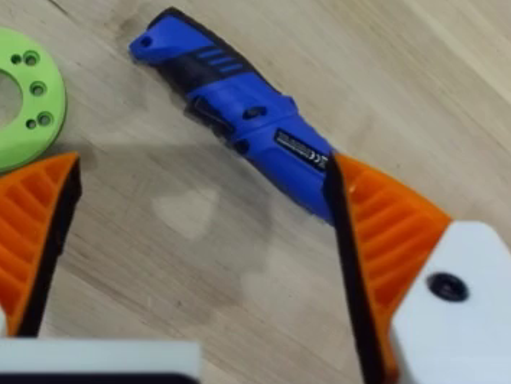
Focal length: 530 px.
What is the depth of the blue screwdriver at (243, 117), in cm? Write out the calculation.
Actual span ~ 4.6 cm
Endpoints: (225, 139), (272, 85)
Span in pixels = sqrt((272 - 225)**2 + (139 - 85)**2) = 72 px
Distance from the camera = focal length * actual span / span in pixels = 530 * 4.6 / 72 = 33.9 cm
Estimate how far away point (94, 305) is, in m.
0.340
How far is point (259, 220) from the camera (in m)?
0.377
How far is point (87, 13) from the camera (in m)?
0.345
